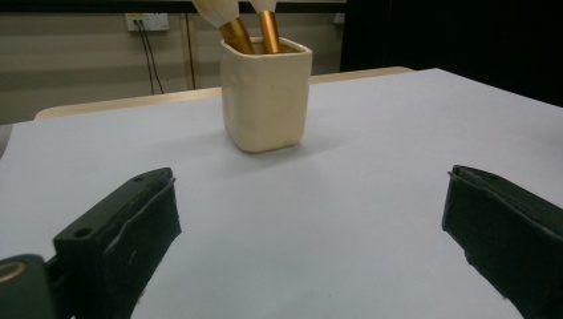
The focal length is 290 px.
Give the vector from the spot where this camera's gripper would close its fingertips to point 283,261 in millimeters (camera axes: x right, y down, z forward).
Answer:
(-9, 67, 97)

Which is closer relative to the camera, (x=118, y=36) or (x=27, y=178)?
(x=27, y=178)

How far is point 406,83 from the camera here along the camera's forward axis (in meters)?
0.58

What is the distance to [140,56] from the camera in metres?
1.31

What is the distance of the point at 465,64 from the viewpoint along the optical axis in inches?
46.01

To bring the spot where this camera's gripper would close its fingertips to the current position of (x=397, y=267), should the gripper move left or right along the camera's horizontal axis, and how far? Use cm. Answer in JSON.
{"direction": "right", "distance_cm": 7.5}

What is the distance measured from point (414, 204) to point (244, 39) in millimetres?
235

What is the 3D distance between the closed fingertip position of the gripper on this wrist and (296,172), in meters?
0.19

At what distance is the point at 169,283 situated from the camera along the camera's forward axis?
0.19 m

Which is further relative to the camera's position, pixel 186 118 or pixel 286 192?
pixel 186 118

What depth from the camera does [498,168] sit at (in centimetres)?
33.2

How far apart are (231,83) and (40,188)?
7.94 inches

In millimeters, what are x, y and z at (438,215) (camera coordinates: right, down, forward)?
(141, 51, 258)

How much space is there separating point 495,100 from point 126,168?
610mm

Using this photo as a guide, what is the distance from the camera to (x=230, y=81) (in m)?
0.30

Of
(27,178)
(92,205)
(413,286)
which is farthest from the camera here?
(27,178)

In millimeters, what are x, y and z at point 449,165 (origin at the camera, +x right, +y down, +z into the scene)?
(194, 7, 332)

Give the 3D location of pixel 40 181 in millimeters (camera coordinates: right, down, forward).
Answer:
(-228, 21, 270)

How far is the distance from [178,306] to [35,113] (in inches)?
57.03

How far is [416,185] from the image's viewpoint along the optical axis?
29.6cm

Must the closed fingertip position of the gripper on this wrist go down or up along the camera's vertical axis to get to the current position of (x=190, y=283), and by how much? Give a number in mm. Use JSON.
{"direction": "down", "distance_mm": 75}

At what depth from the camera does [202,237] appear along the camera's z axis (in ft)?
0.74

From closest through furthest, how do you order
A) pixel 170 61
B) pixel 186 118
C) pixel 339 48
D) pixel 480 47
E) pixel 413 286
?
pixel 413 286 < pixel 186 118 < pixel 480 47 < pixel 170 61 < pixel 339 48

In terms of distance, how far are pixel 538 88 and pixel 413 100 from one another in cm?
80.0

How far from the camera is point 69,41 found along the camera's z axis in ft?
3.78

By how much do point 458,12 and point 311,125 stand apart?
1.14 metres

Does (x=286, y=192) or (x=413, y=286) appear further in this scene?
(x=286, y=192)
